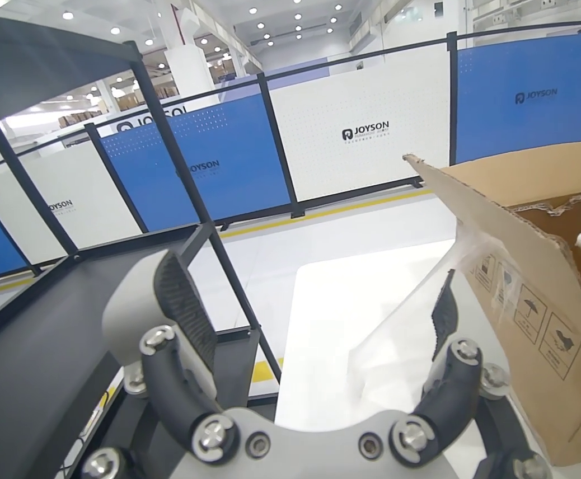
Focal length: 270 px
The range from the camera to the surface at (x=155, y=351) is 8.0 centimeters.
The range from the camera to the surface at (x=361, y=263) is 58.2 centimeters.
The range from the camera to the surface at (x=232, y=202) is 258.1 centimeters.
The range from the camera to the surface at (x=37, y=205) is 61.0 centimeters.
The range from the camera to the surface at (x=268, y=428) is 6.3 centimeters.
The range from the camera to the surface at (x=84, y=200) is 251.1 centimeters.
